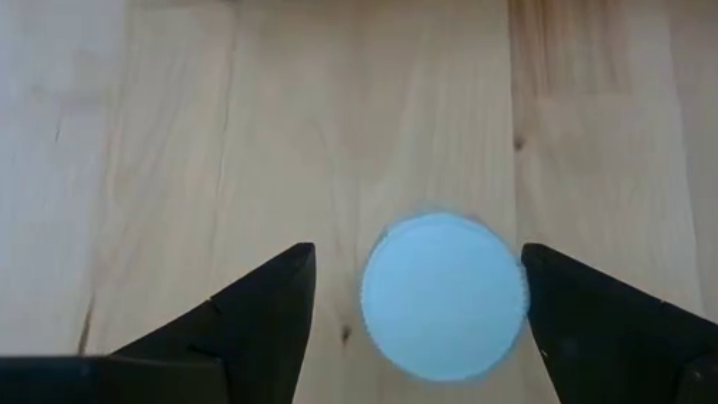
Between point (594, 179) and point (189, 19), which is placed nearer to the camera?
point (594, 179)

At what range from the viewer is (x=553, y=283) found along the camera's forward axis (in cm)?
8.7

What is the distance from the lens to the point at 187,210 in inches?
6.16

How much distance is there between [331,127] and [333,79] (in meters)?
0.02

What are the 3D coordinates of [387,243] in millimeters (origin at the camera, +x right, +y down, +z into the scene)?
(5, 7, 78)

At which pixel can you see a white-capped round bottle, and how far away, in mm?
(444, 297), 74 mm

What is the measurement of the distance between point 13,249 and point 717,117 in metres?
0.23

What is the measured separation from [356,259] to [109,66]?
0.12 meters

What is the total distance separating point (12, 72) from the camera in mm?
185

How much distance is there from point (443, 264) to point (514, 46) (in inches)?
3.86

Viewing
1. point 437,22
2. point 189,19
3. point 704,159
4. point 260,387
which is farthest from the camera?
point 189,19

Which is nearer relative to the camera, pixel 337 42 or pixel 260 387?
pixel 260 387

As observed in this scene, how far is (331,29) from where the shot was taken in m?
0.16

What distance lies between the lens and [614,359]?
0.07 m

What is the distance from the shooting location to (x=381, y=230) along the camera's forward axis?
5.57 inches

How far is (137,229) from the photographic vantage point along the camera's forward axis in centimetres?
15.9

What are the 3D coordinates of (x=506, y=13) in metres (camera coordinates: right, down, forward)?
(0.048, -0.061, 0.146)

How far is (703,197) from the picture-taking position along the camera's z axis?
12.4 centimetres
